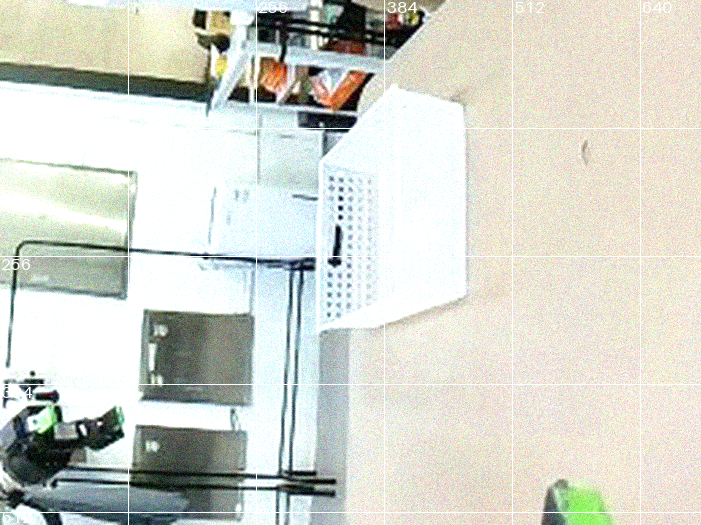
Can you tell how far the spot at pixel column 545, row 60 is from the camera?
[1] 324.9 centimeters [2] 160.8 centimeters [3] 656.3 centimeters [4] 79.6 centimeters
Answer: 4
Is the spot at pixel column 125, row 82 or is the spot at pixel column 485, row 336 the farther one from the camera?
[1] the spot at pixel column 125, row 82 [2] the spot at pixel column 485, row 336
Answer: 1
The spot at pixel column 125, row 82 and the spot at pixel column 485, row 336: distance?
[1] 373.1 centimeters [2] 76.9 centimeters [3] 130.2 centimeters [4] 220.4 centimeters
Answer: 1
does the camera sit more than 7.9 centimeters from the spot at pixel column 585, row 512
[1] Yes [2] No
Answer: 1
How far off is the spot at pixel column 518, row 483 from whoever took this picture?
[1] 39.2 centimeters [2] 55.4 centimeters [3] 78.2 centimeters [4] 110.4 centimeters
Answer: 3
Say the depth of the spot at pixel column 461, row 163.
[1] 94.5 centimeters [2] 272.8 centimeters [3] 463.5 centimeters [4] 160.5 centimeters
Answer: 1
